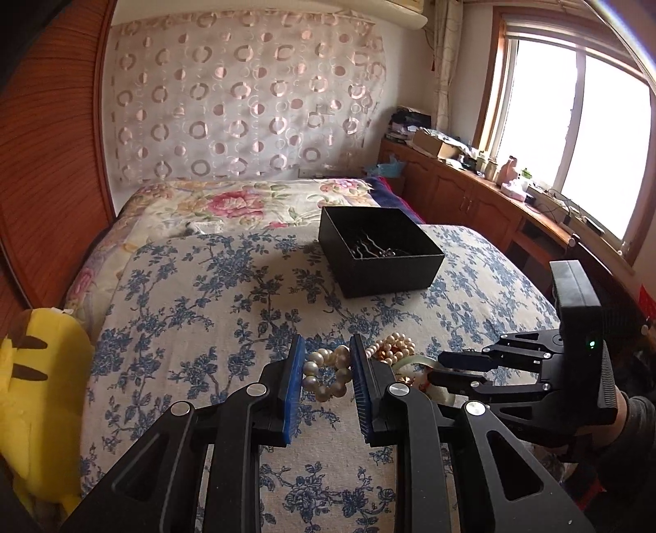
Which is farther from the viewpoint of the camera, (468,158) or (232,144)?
(232,144)

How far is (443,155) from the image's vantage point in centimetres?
155.5

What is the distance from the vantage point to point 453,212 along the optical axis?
5.018 ft

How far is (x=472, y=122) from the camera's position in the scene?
153.8 centimetres

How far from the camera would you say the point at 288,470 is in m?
0.144

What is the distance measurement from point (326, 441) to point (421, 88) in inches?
106.68

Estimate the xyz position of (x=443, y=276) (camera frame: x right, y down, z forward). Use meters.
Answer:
(0.175, -0.004, 0.355)

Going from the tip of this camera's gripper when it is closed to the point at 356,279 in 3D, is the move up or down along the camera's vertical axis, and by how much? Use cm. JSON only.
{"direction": "up", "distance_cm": 3.5}

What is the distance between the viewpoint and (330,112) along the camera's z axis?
1.782m

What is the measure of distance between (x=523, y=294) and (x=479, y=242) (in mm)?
168

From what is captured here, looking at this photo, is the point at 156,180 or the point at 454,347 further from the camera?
the point at 156,180

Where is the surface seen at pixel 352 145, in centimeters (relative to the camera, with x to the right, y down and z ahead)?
(22.1, -119.1, 202.1)

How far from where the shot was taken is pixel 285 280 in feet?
0.997

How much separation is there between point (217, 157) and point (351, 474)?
2.147 m

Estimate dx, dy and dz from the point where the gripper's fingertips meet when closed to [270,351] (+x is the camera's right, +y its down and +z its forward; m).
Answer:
(-0.053, 0.033, 0.095)

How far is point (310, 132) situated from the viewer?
1.863m

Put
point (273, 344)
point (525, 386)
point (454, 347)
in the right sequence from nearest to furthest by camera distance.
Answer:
point (525, 386) < point (273, 344) < point (454, 347)

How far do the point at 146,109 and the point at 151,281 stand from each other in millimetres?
1984

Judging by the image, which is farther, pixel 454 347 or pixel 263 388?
pixel 454 347

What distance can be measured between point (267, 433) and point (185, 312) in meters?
0.225

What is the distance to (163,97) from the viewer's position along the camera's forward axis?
122.0 centimetres

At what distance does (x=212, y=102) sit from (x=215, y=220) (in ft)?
4.143

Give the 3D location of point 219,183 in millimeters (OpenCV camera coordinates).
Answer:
(-602, -536, 1243)

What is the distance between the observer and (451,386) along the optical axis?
0.599 feet

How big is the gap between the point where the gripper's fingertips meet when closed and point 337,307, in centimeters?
15.1

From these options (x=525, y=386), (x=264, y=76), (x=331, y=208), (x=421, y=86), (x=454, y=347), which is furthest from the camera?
(x=421, y=86)

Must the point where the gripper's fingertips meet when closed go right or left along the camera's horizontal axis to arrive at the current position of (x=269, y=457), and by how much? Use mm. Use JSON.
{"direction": "left", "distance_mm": 43}
